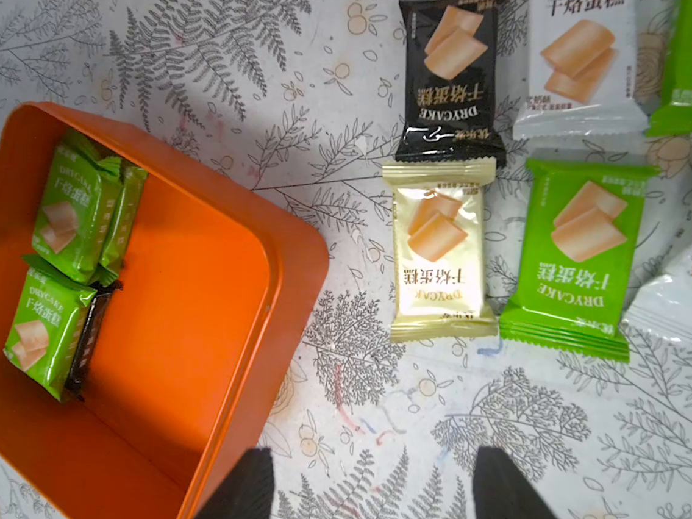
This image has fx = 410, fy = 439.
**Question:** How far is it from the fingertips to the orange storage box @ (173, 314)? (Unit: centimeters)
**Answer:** Approx. 21.4 cm.

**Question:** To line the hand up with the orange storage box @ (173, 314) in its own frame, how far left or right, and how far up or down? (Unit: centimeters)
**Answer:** 13.1 cm to the left, 7.3 cm down.

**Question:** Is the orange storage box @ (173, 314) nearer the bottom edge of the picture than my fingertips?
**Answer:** No.

